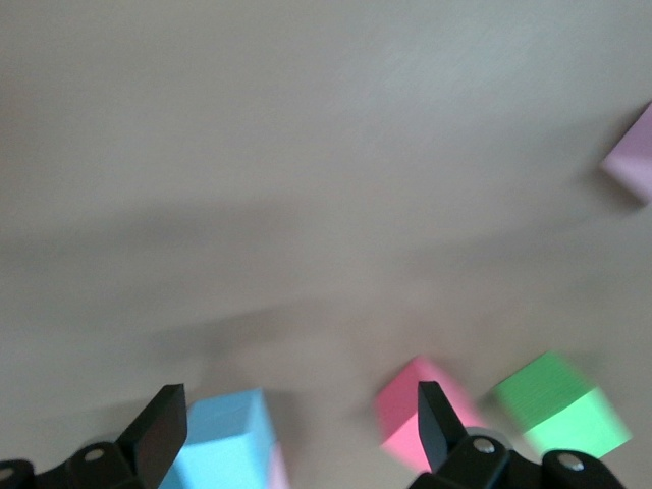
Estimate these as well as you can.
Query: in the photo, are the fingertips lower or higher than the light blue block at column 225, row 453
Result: higher
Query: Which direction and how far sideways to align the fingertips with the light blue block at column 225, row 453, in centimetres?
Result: left by 6.7 centimetres
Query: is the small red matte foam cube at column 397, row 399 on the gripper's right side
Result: yes
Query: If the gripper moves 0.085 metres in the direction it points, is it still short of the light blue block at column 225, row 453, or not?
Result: yes
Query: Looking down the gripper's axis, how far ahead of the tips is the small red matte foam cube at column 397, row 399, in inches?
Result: 6.3 inches
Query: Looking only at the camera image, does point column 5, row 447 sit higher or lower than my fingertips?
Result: lower
